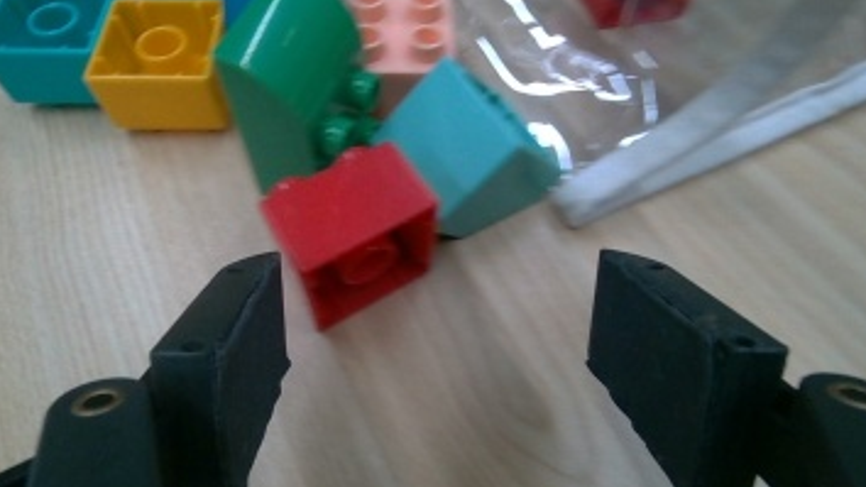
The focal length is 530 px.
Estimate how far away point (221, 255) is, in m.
0.136
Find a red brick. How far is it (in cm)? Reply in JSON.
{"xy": [355, 233], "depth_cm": 10.3}
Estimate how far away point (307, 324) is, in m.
0.127
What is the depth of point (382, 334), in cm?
12.6
